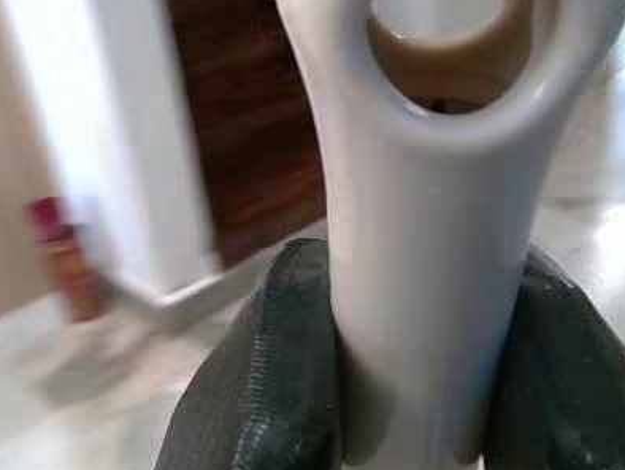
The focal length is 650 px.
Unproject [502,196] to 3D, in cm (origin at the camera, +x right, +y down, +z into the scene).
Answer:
(1.8, -0.4, 5.9)

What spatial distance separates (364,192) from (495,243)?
0.014 meters

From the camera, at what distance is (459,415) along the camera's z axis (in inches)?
2.94

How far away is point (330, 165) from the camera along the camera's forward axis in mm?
64

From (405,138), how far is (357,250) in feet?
0.044

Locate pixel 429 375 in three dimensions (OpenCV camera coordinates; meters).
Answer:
(0.013, 0.015, 0.070)

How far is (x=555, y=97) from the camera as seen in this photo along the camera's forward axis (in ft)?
0.187

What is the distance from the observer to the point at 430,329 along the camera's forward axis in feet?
0.216

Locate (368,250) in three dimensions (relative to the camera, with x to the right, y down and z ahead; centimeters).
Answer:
(0.6, 0.1, 6.4)

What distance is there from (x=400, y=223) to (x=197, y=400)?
2.7 centimetres

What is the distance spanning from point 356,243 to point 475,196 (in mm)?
13

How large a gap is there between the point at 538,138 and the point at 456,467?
46 mm

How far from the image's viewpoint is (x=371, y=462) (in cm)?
8.2

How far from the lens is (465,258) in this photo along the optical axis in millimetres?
61

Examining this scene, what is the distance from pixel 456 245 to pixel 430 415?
2.4 centimetres

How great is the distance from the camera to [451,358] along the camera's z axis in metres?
0.068

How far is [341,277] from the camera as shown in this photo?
0.069 m

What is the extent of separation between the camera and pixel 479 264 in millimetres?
62
